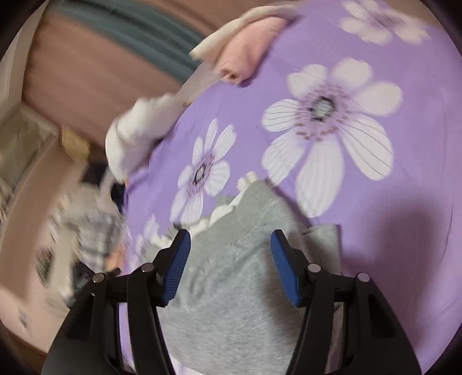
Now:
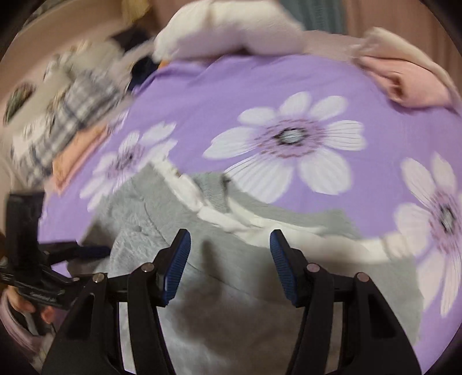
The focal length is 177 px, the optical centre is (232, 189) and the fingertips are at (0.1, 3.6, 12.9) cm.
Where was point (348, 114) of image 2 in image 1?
[220, 126]
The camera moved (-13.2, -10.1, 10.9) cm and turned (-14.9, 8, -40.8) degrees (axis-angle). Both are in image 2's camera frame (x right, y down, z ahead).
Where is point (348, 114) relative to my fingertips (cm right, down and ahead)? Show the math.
In image 1: (220, 126)
Lens distortion: too large to triangulate
Depth by eye ≈ 22.5 cm
Right of the camera ≈ 19.2 cm
Down from the camera ≈ -12.4 cm
From the fingertips = (right, down, depth) - fingertips = (19.2, -12.4, 22.5) - (0.1, 3.6, 12.9) = (19.1, -16.0, 9.6) cm
Would the fingertips close on that exact spot? no
